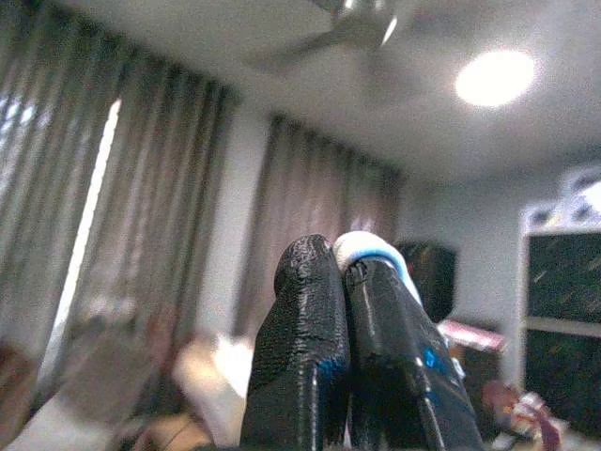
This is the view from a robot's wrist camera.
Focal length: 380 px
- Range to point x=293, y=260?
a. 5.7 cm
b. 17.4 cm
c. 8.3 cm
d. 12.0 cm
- c
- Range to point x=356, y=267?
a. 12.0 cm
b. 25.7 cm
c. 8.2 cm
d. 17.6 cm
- c
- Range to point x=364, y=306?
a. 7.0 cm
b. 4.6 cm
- a
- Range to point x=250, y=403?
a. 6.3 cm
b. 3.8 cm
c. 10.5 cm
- a
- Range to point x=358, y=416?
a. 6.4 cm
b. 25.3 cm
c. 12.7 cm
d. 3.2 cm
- a
